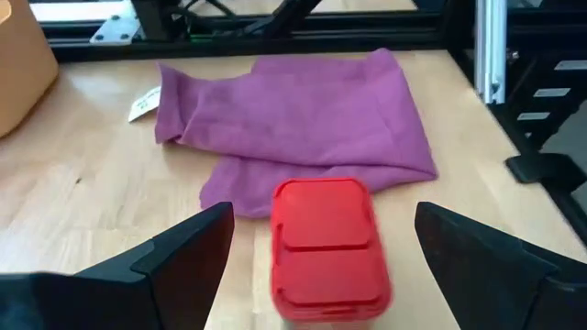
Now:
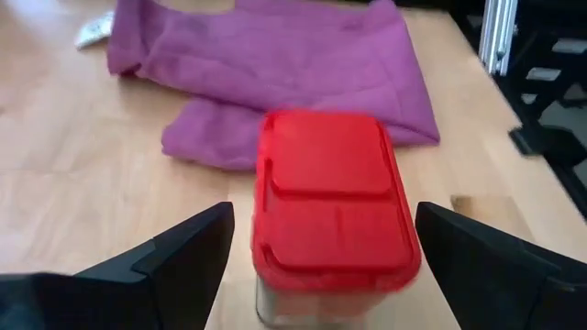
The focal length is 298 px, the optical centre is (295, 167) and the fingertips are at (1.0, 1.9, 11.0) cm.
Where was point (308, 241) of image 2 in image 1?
[309, 284]
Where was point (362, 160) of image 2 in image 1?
[347, 220]
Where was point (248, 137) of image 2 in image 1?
[268, 187]
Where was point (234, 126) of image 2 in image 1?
[256, 179]
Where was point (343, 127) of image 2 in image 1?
[333, 193]
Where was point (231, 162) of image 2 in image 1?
[255, 211]
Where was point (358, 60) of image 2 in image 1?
[359, 108]
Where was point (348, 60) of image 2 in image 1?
[350, 109]
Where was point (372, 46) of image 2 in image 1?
[371, 94]
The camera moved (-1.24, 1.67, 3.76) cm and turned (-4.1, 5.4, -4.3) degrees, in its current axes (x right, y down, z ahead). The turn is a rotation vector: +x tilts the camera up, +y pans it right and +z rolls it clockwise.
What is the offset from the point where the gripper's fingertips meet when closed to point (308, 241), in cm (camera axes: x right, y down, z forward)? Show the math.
Same point in image 1: (309, 284)
Lens distortion: small
Corrected for the turn = (309, 284) rotated by (4.1, -5.4, 4.3) degrees = (273, 260)
Disparity in x = 273 − 308 = -35 px
Pixels from centre = 273 − 295 = -22 px
Depth = (focal length × move right − pixels from centre × move ahead) / disparity = (298 × (-1.24) − (-22) × 3.76) / (-35) = (-369.52 − (-82.72)) / (-35) = -286.8 / (-35) = 8.2 cm
Right of the camera = (x − centre x) × depth / focal length = (308 − 295) × 8.2 / 298 = 0.4 cm
Down from the camera = (y − centre y) × depth / focal length = (241 − 167) × 8.2 / 298 = 2.0 cm
From the fingertips = (right, down, depth) − fingertips = (0.4, 2.0, 8.2) − (1.0, 1.9, 11.0) = (-0.6, 0.1, -2.8) cm
Would closing now pinch that exact spot? maybe
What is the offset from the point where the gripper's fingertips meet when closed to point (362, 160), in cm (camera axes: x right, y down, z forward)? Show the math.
Same point in image 1: (347, 220)
Lens distortion: small
Corrected for the turn = (347, 220) rotated by (4.1, -5.4, 4.3) degrees = (315, 200)
Disparity in x = 315 − 362 = -47 px
Pixels from centre = 315 − 295 = 20 px
Depth = (focal length × move right − pixels from centre × move ahead) / disparity = (298 × (-1.24) − 20 × 3.76) / (-47) = (-369.52 − 75.2) / (-47) = -444.72 / (-47) = 9.5 cm
Right of the camera = (x − centre x) × depth / focal length = (362 − 295) × 9.5 / 298 = 2.1 cm
Down from the camera = (y − centre y) × depth / focal length = (160 − 167) × 9.5 / 298 = -0.2 cm
From the fingertips = (right, down, depth) − fingertips = (2.1, -0.2, 9.5) − (1.0, 1.9, 11.0) = (1.1, -2.1, -1.5) cm
Would closing now pinch that exact spot? no
